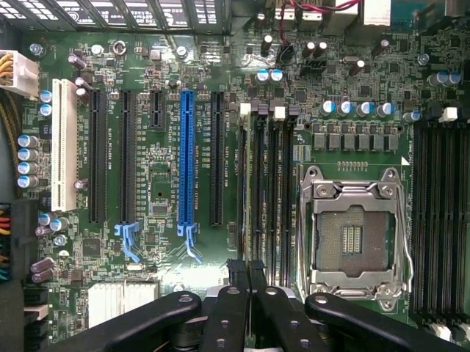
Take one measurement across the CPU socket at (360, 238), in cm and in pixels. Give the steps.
Physical size ≈ 7.8 cm
Edges: (297, 237), (406, 239)
Size in the image = sqrt((406 - 297)^2 + (239 - 237)^2) = 109 px
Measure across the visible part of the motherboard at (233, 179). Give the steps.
Physical size ≈ 27.6 cm
Edges: (23, 188), (415, 172)
Size in the image = sqrt((415 - 23)^2 + (188 - 172)^2) = 392 px
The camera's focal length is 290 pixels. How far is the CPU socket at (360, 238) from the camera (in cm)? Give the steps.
Distance from the camera = focal length * physical size / size in the image = 290 * 7.8 / 109 = 20.8 cm
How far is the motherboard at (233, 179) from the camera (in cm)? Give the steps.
Distance from the camera = focal length * physical size / size in the image = 290 * 27.6 / 392 = 20.4 cm
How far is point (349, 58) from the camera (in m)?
0.202
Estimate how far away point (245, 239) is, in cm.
19.5
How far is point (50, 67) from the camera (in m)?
0.198
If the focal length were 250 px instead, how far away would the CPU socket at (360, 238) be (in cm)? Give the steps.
Distance from the camera = focal length * physical size / size in the image = 250 * 7.8 / 109 = 17.9 cm
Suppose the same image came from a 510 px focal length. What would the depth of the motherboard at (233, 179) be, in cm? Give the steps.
Distance from the camera = focal length * physical size / size in the image = 510 * 27.6 / 392 = 35.9 cm
